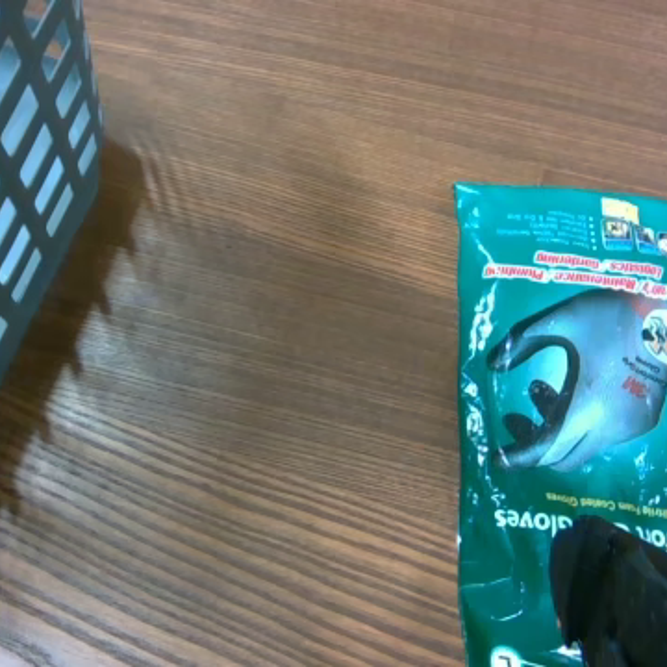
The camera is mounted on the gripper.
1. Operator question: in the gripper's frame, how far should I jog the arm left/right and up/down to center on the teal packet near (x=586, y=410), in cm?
15.3 centimeters right, then 9.2 centimeters down
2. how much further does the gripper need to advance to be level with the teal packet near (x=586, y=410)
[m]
0.180 meters
